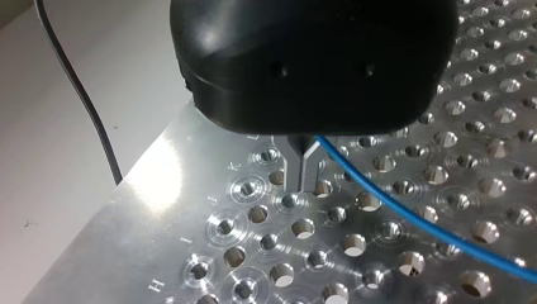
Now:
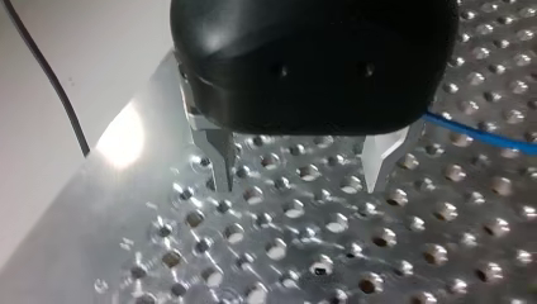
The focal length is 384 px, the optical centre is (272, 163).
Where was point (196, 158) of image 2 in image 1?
[236, 187]
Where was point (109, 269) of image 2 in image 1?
out of view
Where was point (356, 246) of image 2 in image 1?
[437, 289]
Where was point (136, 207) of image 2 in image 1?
[168, 240]
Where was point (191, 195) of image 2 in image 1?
[231, 227]
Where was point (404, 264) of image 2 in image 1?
out of view
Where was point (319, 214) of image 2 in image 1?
[386, 249]
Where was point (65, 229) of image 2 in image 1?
[88, 267]
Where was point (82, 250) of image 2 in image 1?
[106, 290]
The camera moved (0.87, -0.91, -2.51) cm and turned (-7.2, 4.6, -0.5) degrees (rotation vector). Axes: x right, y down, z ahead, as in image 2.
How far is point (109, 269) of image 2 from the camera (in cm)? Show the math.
Match in image 1: out of view, so can't triangulate
Estimated depth ≈ 16.7 cm
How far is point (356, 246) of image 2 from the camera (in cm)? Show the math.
Match in image 1: (437, 289)
Lens distortion: small
With the camera's turn undone = (437, 289) rotated by (7.2, -4.6, 0.5) degrees = (396, 236)
Parallax in x = 396 − 356 = 40 px
Pixels from centre = 396 − 272 = 124 px
Depth = (focal length × move right − pixels from centre × move ahead) / parallax = (384 × 0.87 − 124 × (-2.51)) / 40 = (334.08 − (-311.24)) / 40 = 645.32 / 40 = 16.1 cm
